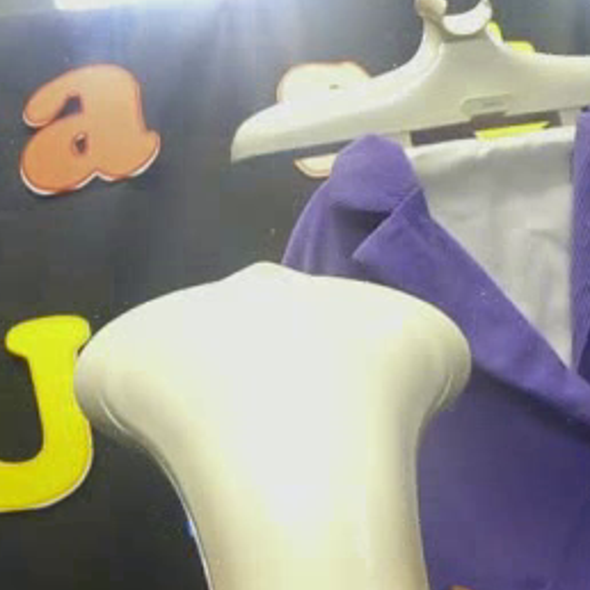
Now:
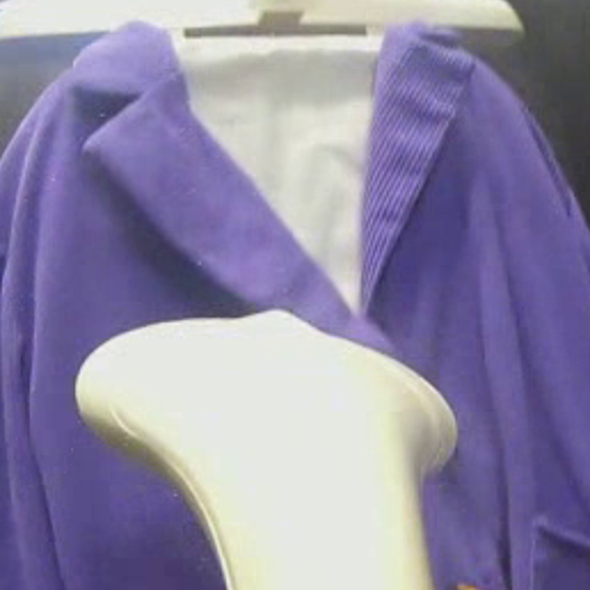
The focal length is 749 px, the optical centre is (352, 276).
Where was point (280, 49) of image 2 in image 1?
[493, 148]
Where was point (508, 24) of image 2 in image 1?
out of view
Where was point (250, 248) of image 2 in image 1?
[489, 327]
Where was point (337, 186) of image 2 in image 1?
[549, 263]
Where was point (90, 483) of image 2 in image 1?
hidden
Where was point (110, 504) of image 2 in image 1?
hidden
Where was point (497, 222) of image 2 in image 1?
out of view
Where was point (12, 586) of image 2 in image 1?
hidden
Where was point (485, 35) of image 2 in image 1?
out of view
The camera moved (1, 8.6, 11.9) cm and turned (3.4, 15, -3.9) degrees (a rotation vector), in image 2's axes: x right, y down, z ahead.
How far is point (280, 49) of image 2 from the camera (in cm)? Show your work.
Match in image 1: (493, 148)
Lens distortion: too large to triangulate
Depth ~ 44.4 cm
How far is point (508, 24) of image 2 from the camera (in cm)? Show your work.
Match in image 1: out of view, so can't triangulate
Depth ~ 54.6 cm
